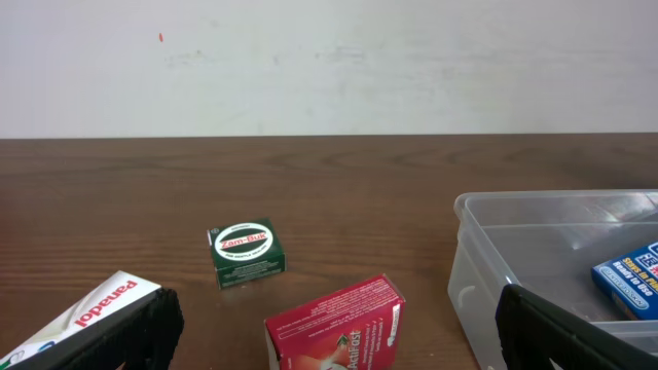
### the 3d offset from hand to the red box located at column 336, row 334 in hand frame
0.3 cm to the right, 9.2 cm down, 6.6 cm forward.

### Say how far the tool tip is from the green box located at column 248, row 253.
Around 23.4 cm.

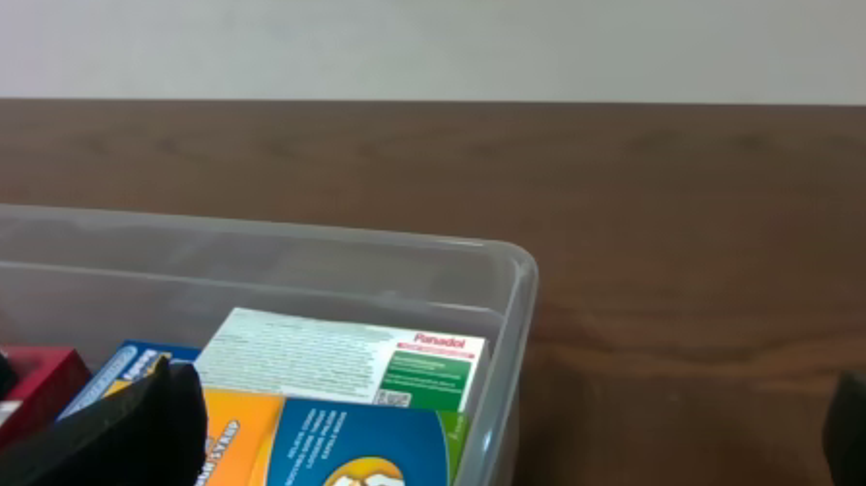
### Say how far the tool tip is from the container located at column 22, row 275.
Around 33.9 cm.

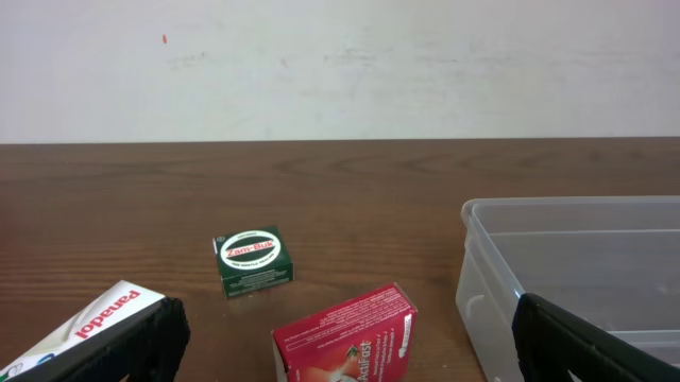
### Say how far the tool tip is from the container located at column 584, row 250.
Around 29.8 cm.

